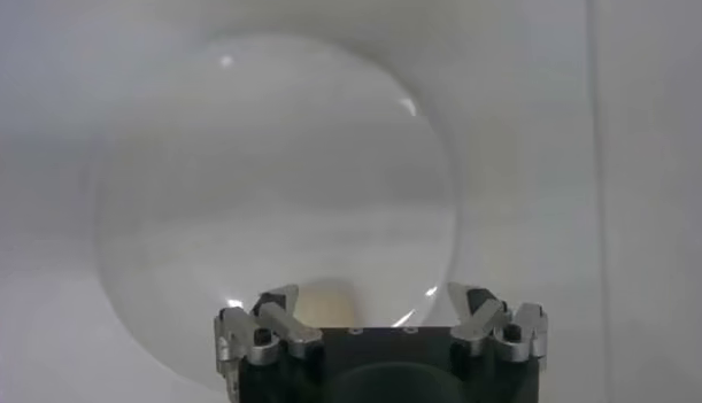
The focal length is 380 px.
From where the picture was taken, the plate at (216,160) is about 33.8 centimeters away.
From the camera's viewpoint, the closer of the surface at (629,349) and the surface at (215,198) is the surface at (215,198).
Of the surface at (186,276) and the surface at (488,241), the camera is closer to the surface at (186,276).
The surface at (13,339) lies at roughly 31.7 centimeters from the camera.
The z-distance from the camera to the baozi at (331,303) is 36.0 centimeters.
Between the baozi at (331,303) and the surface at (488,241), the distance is 17.6 centimeters.
